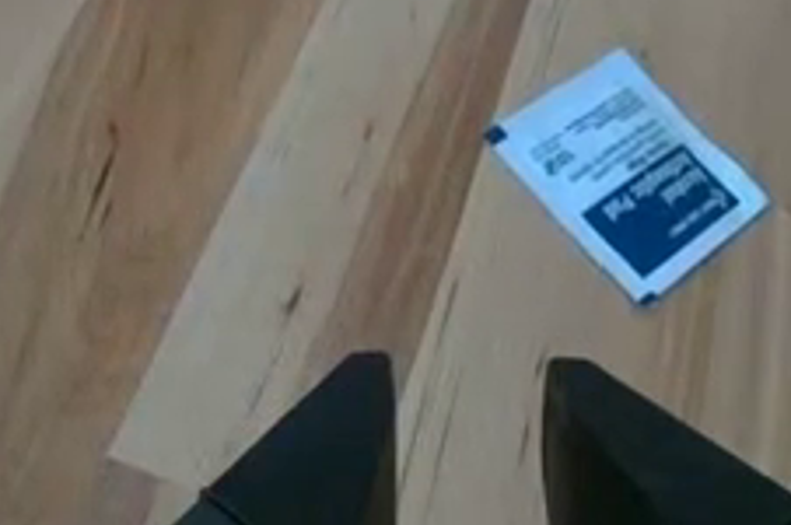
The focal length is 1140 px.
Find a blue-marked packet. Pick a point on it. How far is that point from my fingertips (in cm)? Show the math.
Where the fingertips would meet: pixel (491, 418), depth ≈ 11.0 cm
Blue-marked packet: pixel (645, 194), depth ≈ 25.0 cm
Ahead = object depth - fingertip depth = 25.0 - 11.0 = 14.0 cm
Right of the fingertips ≈ 4.7 cm
Down from the fingertips ≈ -2.5 cm
Total distance = sqrt(ahead^2 + right^2 + down^2) = sqrt(14.0^2 + 4.7^2 + (-2.5)^2) = 15.0 cm
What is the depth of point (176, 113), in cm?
22.5
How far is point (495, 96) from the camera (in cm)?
25.2
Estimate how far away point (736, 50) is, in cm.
28.3
